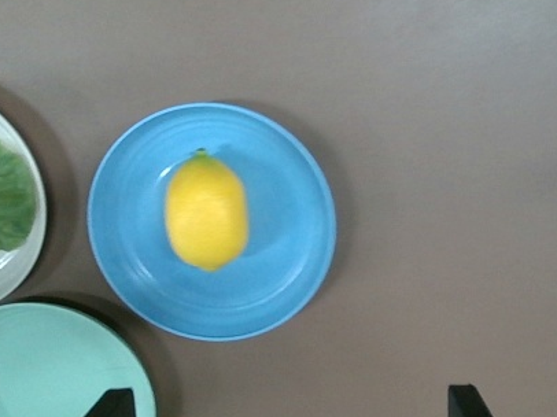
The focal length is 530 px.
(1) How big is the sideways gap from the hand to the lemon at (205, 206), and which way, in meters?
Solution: 0.076 meters to the left
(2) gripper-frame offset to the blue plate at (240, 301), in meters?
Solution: 0.061 meters to the left / 0.059 meters down / 0.286 meters forward
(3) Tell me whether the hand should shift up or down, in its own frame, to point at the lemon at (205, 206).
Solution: up
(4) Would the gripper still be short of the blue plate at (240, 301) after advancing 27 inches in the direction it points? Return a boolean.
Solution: false
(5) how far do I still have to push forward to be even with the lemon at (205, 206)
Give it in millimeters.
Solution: about 224 millimeters
